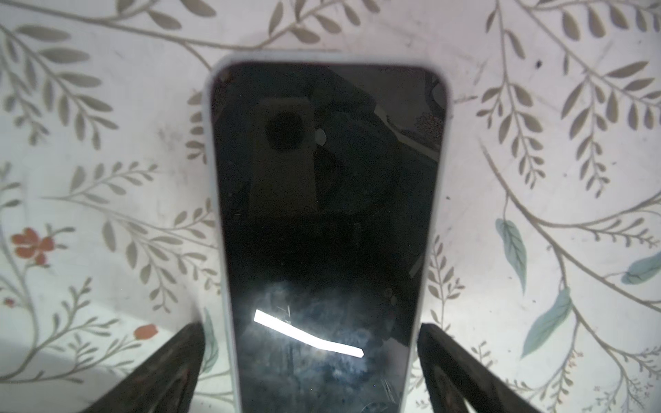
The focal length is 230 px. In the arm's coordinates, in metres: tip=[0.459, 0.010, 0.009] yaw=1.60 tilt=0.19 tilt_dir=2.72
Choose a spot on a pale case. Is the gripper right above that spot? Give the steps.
Pale case: pixel (207, 143)
Spot straight below the gripper: (314, 331)
Error right in the image ~ -0.034 m
Error up in the image ~ 0.072 m
Image right, in the arm's axes = (cos(yaw), sin(yaw)) = (cos(1.60), sin(1.60)) = (-0.029, 1.000)
Image up, in the arm's axes = (-sin(yaw), cos(yaw)) = (-1.000, -0.029)
Move = error right * image right + error up * image up = -0.034 * (-0.029, 1.000) + 0.072 * (-1.000, -0.029) = (-0.071, -0.036) m
Target = tip + move = (0.459, 0.010) + (-0.071, -0.036) = (0.388, -0.026) m
Distance to move = sqrt((-0.071)**2 + (-0.036)**2) = 0.080 m
Lined up (within 0.02 m)? 0.080 >= 0.02, so no
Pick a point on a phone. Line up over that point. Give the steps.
Phone: pixel (322, 201)
Spot straight below the gripper: (314, 331)
Error right in the image ~ 0.003 m
Error up in the image ~ 0.053 m
Image right, in the arm's axes = (cos(yaw), sin(yaw)) = (cos(1.60), sin(1.60)) = (-0.029, 1.000)
Image up, in the arm's axes = (-sin(yaw), cos(yaw)) = (-1.000, -0.029)
Move = error right * image right + error up * image up = 0.003 * (-0.029, 1.000) + 0.053 * (-1.000, -0.029) = (-0.053, 0.001) m
Target = tip + move = (0.459, 0.010) + (-0.053, 0.001) = (0.406, 0.011) m
Distance to move = sqrt((-0.053)**2 + 0.001**2) = 0.053 m
Lined up before moving (within 0.02 m)? 0.053 >= 0.02, so no
